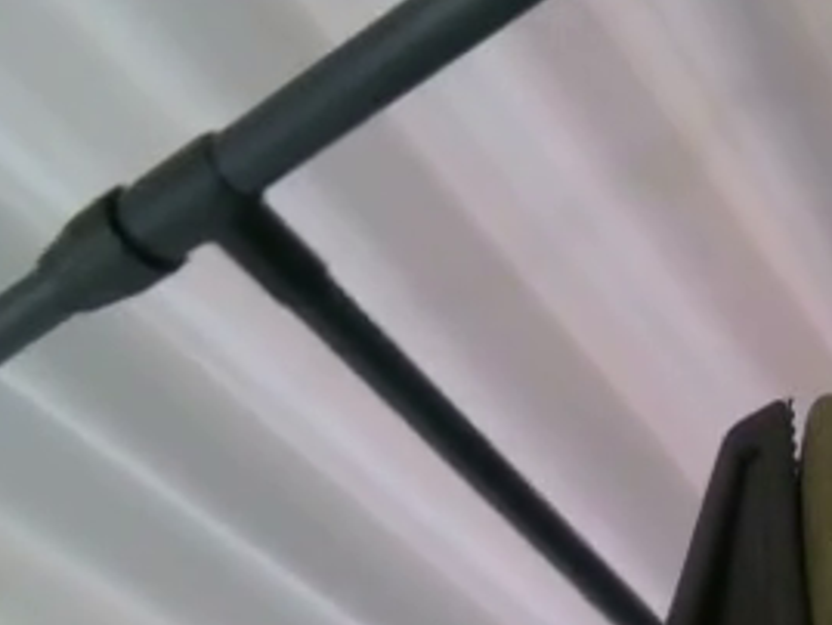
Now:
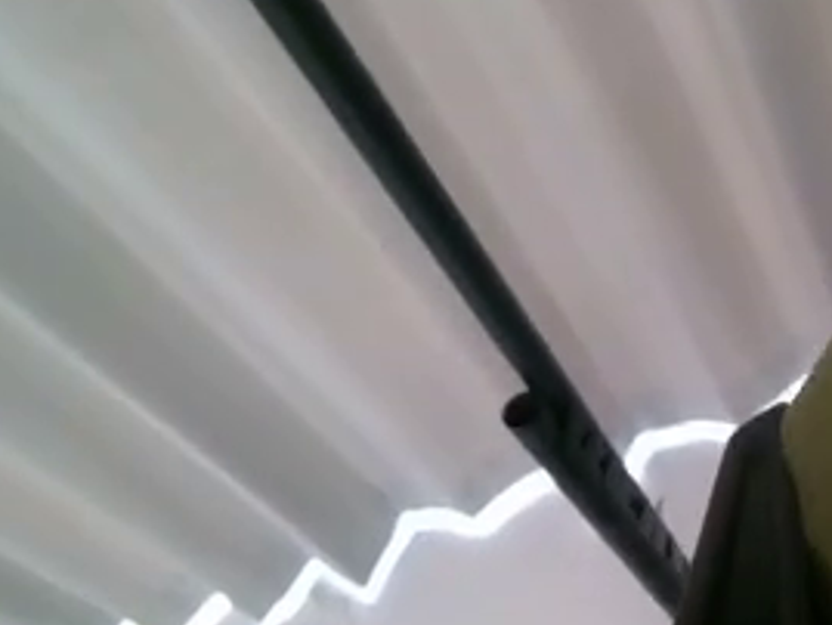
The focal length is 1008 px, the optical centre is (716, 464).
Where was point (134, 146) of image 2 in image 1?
[346, 443]
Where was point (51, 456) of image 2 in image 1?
out of view
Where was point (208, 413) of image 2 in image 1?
out of view
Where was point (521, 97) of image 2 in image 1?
[660, 352]
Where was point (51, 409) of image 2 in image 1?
out of view
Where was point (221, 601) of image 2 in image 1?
out of view
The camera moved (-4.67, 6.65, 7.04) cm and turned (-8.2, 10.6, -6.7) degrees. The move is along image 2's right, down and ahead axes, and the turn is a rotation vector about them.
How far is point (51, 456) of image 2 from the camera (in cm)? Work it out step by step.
In image 1: out of view, so can't triangulate
Depth ≈ 119.6 cm
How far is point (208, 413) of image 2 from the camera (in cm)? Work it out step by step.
In image 1: out of view, so can't triangulate
Depth ≈ 121.3 cm
